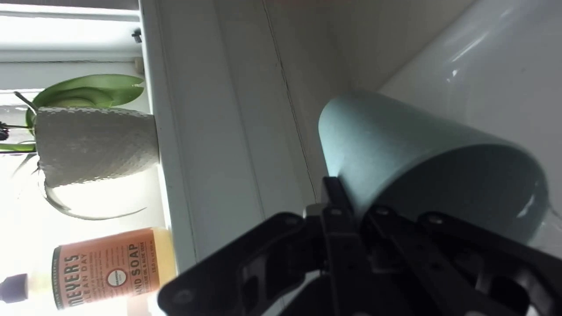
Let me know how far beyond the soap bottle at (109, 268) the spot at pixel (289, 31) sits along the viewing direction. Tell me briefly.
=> About 13.5 centimeters further away.
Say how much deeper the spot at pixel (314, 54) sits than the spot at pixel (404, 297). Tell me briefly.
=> About 36.1 centimeters further away.
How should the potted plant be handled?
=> Grip it gently by the pot, keeping it upright and avoiding the leaves.
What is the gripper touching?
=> It appears to be gripping the rim of a pale blue, cup-like object.
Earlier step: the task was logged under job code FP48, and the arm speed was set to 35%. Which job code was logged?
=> Job code FP48
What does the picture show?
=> A black gripper is at a pale blue cup-like object beside a glossy white surface, with a potted plant and a bottle of hand soap on a bright ledge.
